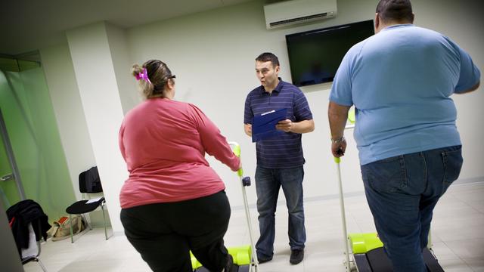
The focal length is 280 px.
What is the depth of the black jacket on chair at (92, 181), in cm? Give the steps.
Opposite edges: (92, 166), (92, 193)
True size: about 35.9 cm
Size in pixels = 193 - 166 = 27 px
Depth = focal length * true size / size in pixels = 280 * 35.9 / 27 = 372.3 cm
